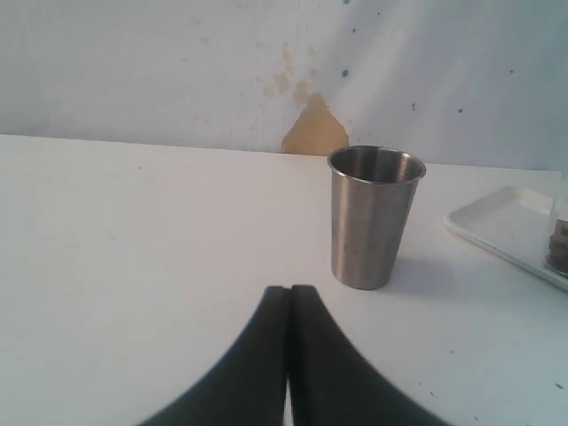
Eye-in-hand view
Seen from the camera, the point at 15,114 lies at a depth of 74.8cm.
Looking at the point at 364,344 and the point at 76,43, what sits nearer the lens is the point at 364,344.
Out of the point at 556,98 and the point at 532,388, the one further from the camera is the point at 556,98.
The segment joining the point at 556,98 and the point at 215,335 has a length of 63.9cm.
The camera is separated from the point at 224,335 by 35.8cm.
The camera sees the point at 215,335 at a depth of 35.7cm.
